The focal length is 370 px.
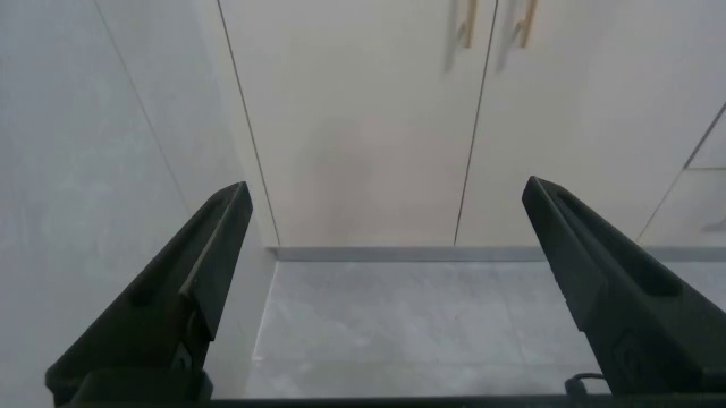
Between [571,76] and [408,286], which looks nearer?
[571,76]

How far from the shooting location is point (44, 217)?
0.295 metres

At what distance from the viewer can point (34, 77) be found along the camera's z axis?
28.9 centimetres

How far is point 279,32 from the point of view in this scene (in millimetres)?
541

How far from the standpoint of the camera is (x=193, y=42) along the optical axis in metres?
0.519

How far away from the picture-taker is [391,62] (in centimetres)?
56.8

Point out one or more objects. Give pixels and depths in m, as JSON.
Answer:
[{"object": "double cabinet doors", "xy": [471, 112], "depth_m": 0.620}]

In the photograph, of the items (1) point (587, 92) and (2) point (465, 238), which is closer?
(1) point (587, 92)

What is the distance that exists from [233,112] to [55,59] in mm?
324

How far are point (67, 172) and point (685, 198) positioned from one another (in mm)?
1004

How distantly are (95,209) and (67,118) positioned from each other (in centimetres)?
8.6

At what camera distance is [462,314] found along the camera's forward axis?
0.827 meters

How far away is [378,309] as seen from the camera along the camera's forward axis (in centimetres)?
84.2

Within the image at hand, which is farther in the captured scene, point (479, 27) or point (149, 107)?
point (479, 27)

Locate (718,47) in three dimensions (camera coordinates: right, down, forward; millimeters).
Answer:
(531, -248, 538)

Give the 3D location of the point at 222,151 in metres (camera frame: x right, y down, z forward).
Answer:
(-0.238, -0.102, 0.617)

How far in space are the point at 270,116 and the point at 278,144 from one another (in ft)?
0.183

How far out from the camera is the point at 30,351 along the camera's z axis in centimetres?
27.8
